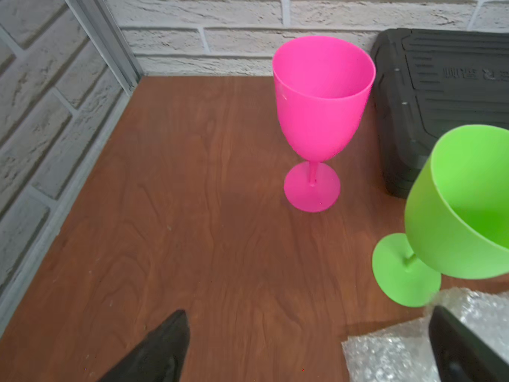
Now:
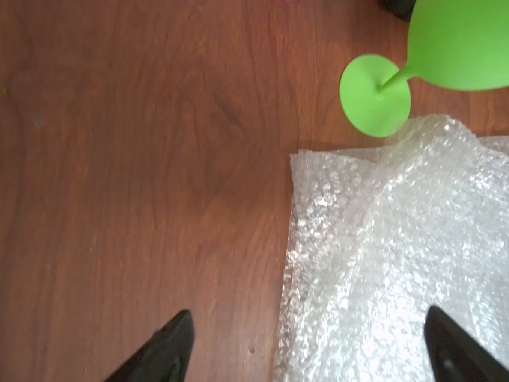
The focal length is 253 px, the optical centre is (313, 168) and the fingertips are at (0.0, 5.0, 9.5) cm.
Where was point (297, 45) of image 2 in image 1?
[333, 242]
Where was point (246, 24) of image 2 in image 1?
[294, 236]
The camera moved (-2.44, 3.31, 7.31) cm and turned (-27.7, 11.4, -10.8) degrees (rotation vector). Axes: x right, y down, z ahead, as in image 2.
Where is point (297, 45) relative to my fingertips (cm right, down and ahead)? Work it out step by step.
Same point in image 1: (333, 242)
Lens distortion: small, but non-square pixels can throw off triangulation
Depth by eye: about 21.7 cm
Right of the camera: about -1.3 cm
Down from the camera: about -9.9 cm
Offset = (right, down, depth) - fingertips = (-1.3, -9.9, 21.7) - (0.0, 5.0, 9.5) = (-1.3, -14.9, 12.2) cm
Between the fingers? no
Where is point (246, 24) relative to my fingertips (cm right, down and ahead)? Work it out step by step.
Same point in image 1: (294, 236)
Lens distortion: small, but non-square pixels can throw off triangulation
Depth by eye: about 20.8 cm
Right of the camera: about -5.5 cm
Down from the camera: about -11.2 cm
Offset = (right, down, depth) - fingertips = (-5.5, -11.2, 20.8) - (0.0, 5.0, 9.5) = (-5.5, -16.2, 11.3) cm
Between the fingers? no
